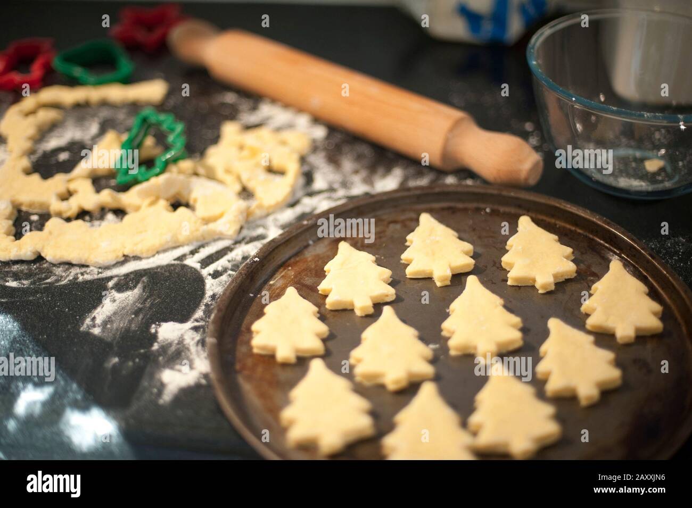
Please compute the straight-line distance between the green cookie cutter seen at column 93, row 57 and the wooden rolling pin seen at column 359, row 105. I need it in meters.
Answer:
0.298 m
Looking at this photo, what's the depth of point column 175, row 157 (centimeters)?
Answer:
85.5 cm
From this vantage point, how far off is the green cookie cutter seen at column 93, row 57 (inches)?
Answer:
39.8 in
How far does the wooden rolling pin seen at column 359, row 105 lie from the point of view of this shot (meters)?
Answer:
0.880 m
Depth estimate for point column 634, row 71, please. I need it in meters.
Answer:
0.866 m
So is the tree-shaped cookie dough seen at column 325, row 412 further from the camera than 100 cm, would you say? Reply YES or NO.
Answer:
NO
